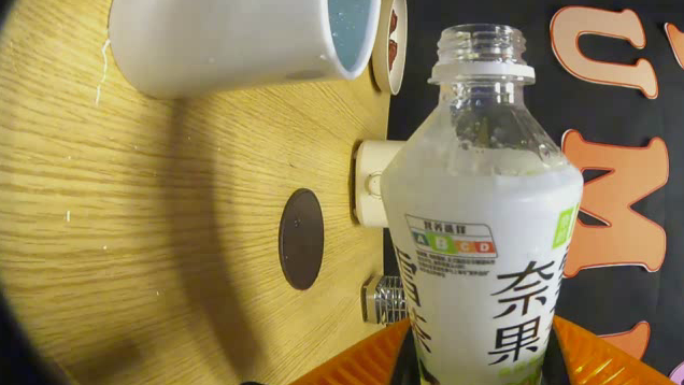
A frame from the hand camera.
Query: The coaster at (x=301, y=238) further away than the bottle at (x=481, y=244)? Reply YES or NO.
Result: YES
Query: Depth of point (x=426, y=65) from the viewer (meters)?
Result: 0.711 m
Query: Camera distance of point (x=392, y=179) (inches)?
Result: 3.5 in
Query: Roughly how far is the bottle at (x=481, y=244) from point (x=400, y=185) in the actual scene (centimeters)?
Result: 2.6 cm
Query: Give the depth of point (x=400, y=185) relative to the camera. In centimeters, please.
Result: 8.6 cm
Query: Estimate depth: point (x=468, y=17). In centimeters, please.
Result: 69.6 cm
